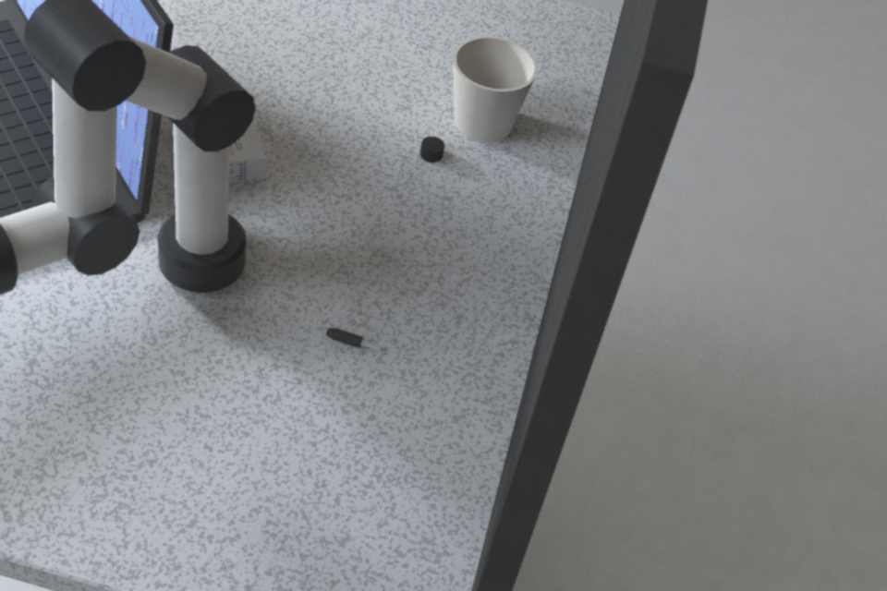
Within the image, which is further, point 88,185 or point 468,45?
point 468,45

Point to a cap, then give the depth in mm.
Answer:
(431, 149), 1261 mm

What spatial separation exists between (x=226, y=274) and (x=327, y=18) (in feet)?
1.292

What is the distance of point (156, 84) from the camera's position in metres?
0.933

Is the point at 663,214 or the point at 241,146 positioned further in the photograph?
the point at 663,214

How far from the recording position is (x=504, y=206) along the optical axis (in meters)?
1.243

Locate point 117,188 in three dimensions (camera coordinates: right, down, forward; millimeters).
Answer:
(-289, -95, 1176)

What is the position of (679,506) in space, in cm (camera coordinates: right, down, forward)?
(38.7, 34.6, 217.5)

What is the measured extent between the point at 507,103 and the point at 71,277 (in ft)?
1.413

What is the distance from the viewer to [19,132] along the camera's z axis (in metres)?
1.204

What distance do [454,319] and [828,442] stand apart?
135.4 centimetres

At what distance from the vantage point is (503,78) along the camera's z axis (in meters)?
1.309

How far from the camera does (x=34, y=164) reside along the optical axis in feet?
3.871

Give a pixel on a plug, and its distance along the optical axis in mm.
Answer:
(349, 338), 1103 mm

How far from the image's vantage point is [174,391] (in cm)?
105.6

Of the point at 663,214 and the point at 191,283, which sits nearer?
the point at 191,283

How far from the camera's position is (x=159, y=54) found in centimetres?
93.7

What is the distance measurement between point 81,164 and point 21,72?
37.0 centimetres

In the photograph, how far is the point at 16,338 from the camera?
1069 millimetres
